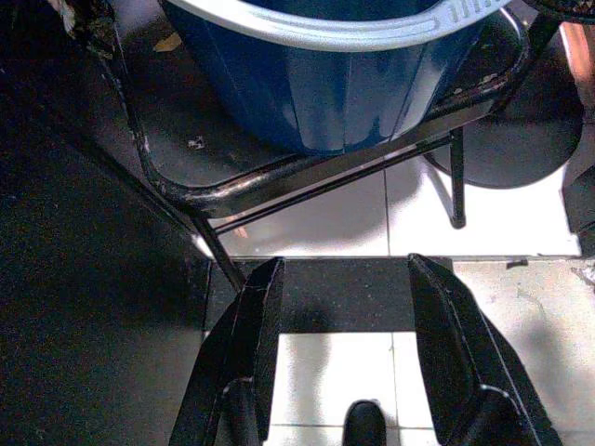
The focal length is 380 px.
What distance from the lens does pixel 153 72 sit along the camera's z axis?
0.392 metres

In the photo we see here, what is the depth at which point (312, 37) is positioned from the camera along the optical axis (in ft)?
0.653

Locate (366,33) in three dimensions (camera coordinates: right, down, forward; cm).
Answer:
(3.4, -10.1, 20.1)

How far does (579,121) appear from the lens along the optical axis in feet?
2.372

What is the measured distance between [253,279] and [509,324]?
0.701 metres

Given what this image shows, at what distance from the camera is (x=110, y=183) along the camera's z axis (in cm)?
41.9

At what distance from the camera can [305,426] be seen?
633 mm

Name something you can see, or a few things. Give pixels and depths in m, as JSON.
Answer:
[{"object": "blue laundry basket", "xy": [345, 84], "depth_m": 0.253}, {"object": "black chair", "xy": [242, 186], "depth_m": 0.334}]

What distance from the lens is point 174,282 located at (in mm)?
579

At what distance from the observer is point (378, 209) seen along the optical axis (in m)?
0.723

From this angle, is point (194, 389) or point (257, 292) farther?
point (257, 292)

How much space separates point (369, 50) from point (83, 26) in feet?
0.954

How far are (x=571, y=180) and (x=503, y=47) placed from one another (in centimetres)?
45.9

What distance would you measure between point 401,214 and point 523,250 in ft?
0.728

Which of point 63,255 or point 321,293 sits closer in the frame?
point 63,255

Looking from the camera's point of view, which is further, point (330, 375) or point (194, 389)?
point (330, 375)

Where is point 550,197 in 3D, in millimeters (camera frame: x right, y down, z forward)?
(461, -46, 698)

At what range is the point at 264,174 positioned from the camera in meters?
0.338
